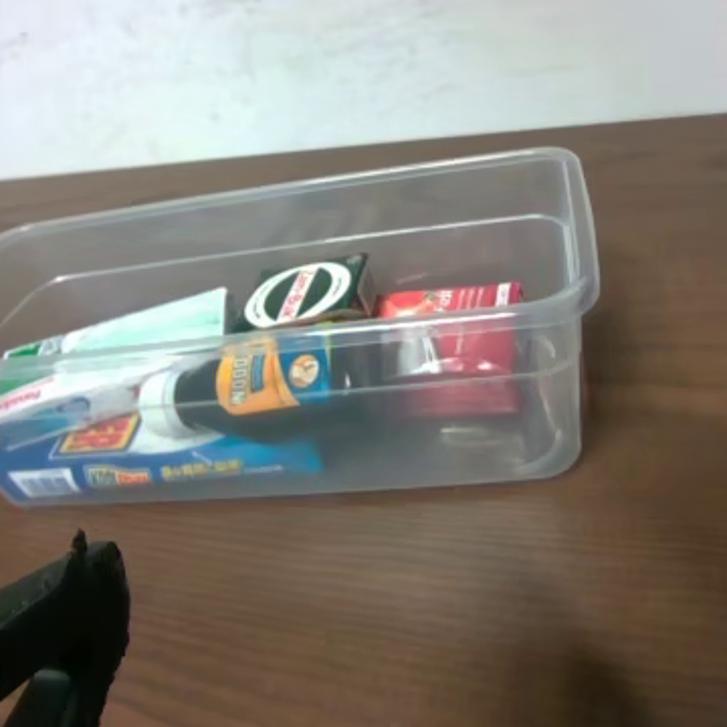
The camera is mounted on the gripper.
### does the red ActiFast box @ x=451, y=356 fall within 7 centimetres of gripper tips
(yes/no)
No.

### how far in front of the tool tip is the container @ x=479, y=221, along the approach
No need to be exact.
25 centimetres.

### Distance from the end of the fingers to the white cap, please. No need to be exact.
21 centimetres.

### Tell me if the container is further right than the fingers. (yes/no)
Yes.

